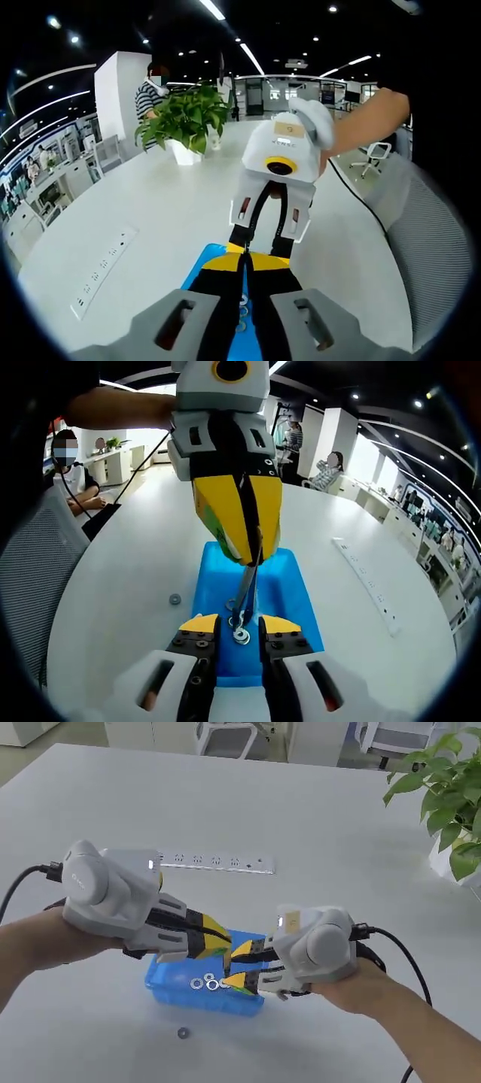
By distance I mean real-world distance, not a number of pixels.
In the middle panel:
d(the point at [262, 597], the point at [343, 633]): 14 cm
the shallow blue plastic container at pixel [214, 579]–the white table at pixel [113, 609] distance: 16 cm
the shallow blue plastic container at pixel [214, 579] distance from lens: 22 cm
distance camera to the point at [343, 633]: 17 cm
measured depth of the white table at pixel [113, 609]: 15 cm
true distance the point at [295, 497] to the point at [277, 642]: 59 cm
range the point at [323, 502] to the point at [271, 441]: 62 cm
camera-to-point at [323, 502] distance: 61 cm
